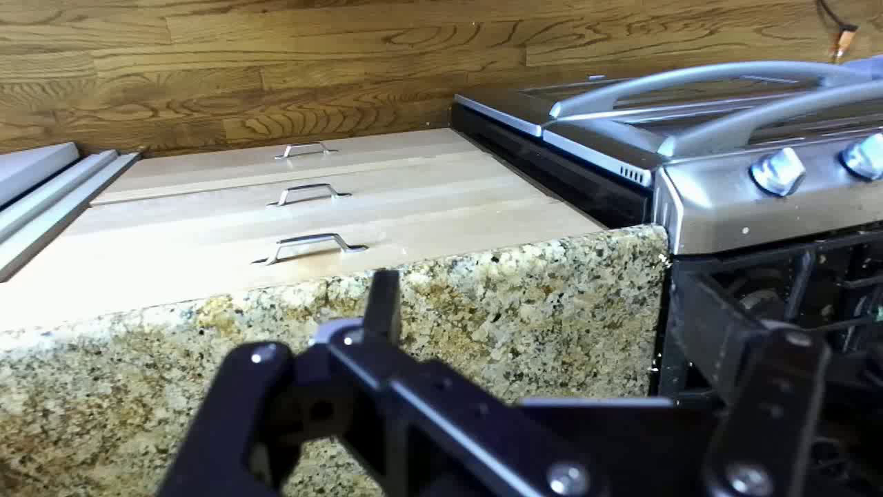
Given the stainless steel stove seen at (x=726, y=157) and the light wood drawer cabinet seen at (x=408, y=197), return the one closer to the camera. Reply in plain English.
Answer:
the stainless steel stove
